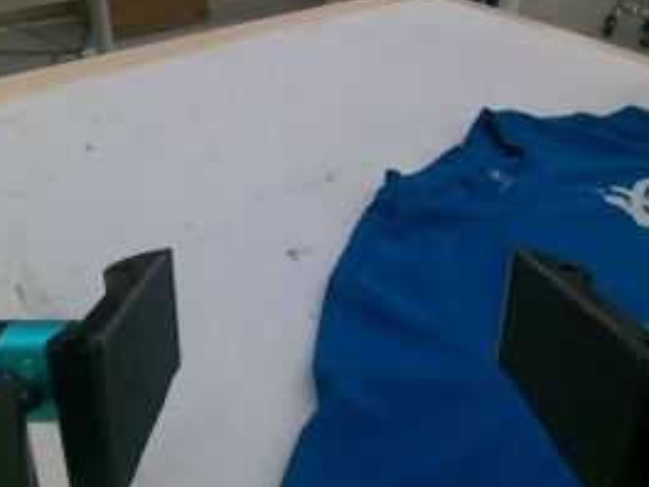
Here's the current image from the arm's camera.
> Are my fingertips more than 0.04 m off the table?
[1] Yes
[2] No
[1]
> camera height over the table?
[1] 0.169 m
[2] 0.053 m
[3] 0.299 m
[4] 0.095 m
[1]
